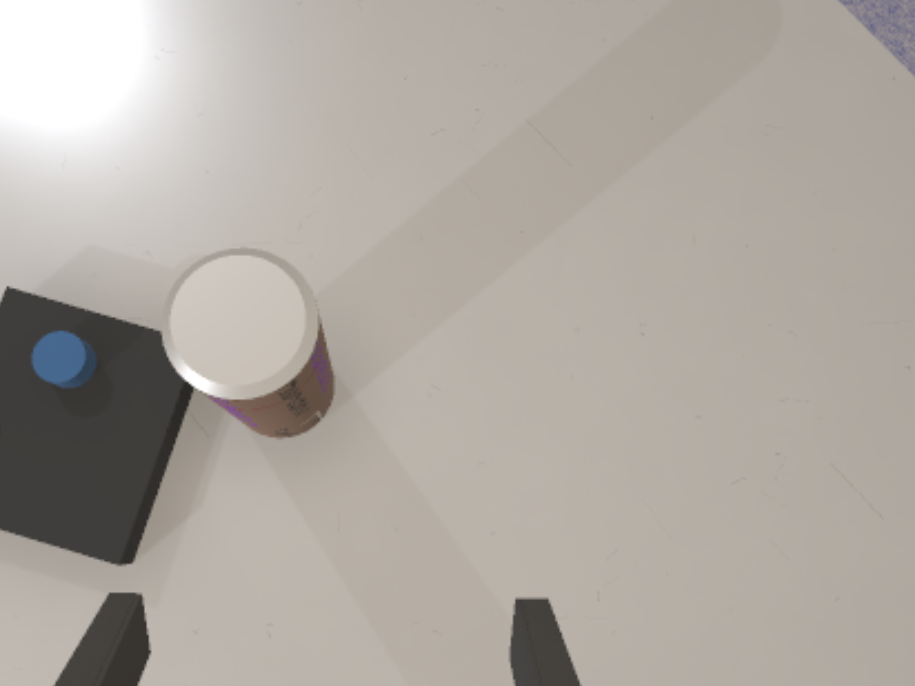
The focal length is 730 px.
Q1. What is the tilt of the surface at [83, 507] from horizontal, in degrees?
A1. 0°.

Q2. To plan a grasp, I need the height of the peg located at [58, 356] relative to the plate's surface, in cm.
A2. 1.4 cm.

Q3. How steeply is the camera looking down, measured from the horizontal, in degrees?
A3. 75°.

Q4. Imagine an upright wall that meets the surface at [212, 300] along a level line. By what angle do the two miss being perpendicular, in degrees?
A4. 0°.

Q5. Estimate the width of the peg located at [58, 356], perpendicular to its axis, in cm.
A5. 2.5 cm.

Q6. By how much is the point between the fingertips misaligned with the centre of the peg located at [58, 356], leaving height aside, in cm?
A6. 16.5 cm.

